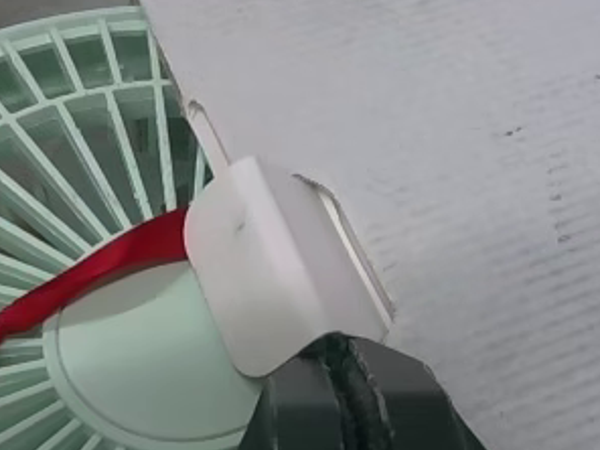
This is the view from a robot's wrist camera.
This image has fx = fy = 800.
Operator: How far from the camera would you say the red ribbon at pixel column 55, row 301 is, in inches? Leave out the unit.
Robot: 4.4
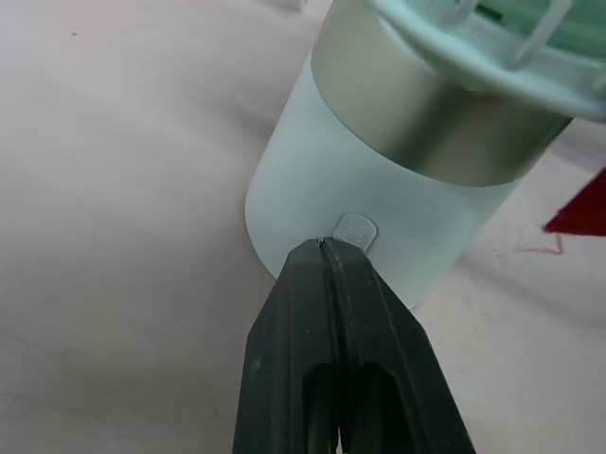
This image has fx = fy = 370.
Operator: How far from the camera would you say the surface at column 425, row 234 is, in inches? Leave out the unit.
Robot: 4.0
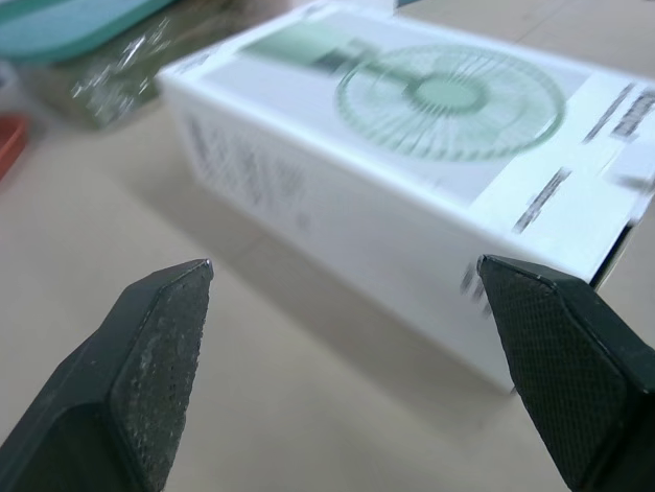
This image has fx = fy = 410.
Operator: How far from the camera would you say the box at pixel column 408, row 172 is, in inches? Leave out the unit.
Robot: 6.0
